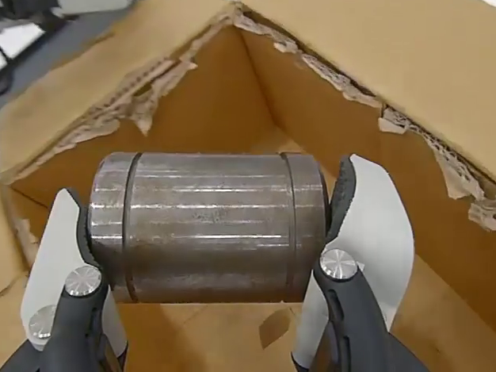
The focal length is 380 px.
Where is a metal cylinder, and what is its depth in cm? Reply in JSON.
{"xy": [180, 228], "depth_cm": 10.6}
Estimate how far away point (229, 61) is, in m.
0.32
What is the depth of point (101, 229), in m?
0.11
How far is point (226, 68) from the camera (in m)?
0.32
